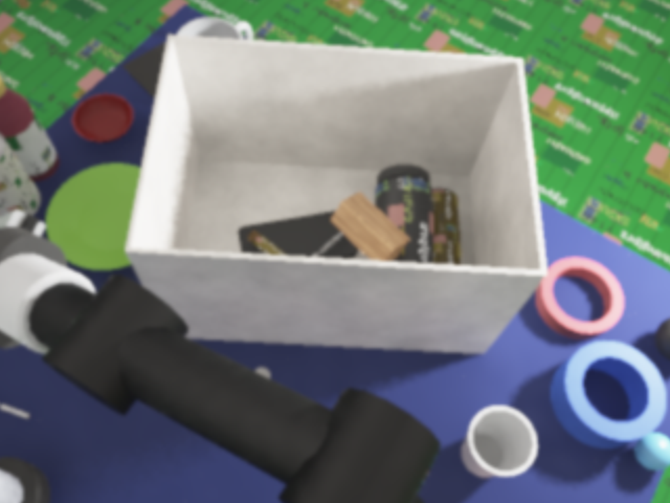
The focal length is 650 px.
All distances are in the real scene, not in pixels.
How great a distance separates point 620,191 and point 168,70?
149.1cm

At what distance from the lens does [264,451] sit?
35.5 cm

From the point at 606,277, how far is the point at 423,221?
0.838ft

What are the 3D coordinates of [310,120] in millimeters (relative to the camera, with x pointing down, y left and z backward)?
(-161, 29, -807)

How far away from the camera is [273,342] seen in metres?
0.776

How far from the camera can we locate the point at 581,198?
5.908 feet

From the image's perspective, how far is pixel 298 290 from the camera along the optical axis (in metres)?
0.638

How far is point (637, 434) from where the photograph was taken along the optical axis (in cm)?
69.8

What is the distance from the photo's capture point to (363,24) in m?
2.063

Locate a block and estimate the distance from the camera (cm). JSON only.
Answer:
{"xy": [369, 229], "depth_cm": 69.3}

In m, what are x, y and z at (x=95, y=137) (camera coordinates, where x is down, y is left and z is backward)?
(-0.156, 0.327, -0.895)

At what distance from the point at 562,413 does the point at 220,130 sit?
1.762ft

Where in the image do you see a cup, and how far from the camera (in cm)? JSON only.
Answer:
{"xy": [499, 443], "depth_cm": 72.7}

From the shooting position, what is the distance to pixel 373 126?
32.03 inches

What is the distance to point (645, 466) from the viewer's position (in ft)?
2.336
